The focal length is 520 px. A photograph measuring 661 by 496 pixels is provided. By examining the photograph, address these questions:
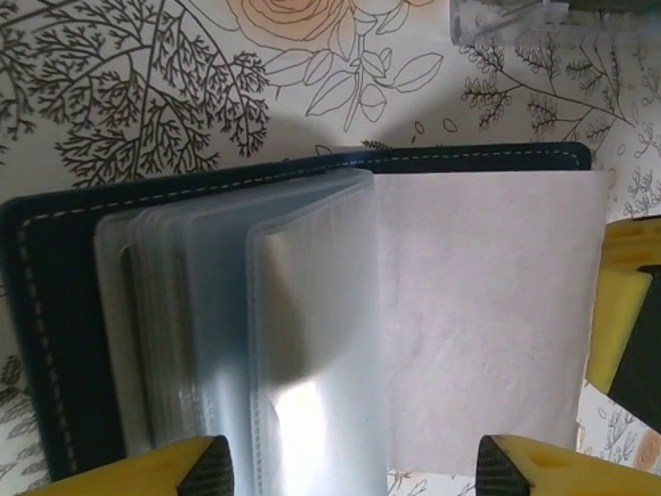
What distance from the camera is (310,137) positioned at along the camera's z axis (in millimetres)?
134

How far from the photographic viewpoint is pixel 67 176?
0.104m

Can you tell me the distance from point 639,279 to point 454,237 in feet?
0.149

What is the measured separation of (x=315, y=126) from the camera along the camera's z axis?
0.134 m

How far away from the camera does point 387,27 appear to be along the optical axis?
14.1cm

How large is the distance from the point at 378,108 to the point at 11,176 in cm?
9.0

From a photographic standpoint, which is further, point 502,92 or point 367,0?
point 502,92

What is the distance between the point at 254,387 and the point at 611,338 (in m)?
0.092

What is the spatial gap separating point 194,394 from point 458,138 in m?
0.116

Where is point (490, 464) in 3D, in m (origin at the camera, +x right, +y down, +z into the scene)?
(0.027, 0.036, 0.084)

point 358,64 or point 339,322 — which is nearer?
point 339,322

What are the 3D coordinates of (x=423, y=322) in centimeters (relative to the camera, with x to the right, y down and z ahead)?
(2.6, 2.1, 14.3)

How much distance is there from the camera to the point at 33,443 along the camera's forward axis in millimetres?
110

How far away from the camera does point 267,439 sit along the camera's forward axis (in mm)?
100

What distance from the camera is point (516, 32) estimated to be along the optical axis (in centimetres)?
17.1

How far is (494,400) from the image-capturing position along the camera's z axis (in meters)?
0.145

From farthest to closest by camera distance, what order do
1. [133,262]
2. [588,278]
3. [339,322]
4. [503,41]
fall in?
[503,41] → [588,278] → [339,322] → [133,262]
